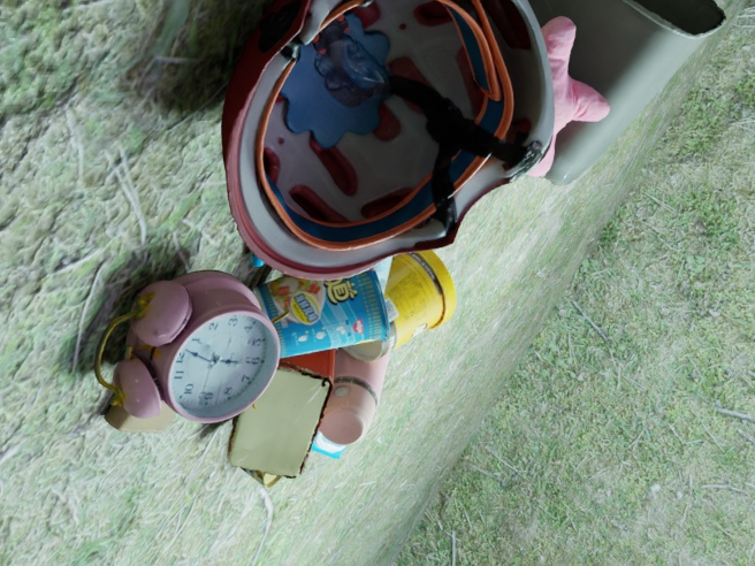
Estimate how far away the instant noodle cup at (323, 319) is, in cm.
98.7
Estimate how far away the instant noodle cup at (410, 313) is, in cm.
120.4
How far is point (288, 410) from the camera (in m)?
1.050
